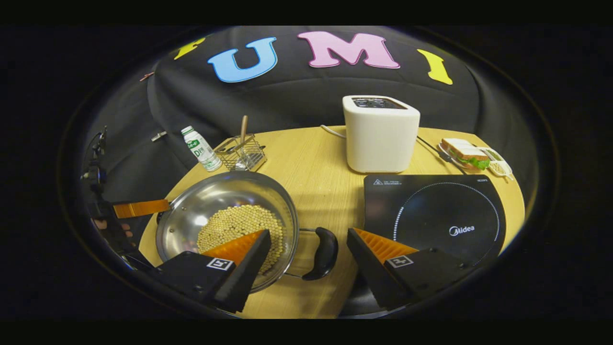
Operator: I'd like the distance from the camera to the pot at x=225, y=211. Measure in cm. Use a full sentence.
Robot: Measured from the camera, the pot at x=225, y=211 is 22.7 cm away.
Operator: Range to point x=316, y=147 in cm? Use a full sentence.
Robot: From the lens, point x=316, y=147 is about 41.9 cm away.
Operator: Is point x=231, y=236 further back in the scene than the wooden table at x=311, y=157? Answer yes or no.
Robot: No.
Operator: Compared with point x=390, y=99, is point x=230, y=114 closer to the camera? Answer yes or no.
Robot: No.
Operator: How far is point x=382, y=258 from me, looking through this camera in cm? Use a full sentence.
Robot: The camera is separated from point x=382, y=258 by 7.7 cm.
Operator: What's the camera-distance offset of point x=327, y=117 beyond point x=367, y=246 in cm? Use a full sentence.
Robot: The additional distance from the camera to point x=327, y=117, beyond point x=367, y=246, is 47.9 cm.
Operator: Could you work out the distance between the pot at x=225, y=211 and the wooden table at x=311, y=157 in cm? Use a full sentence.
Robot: The actual distance between the pot at x=225, y=211 and the wooden table at x=311, y=157 is close to 25.9 cm.
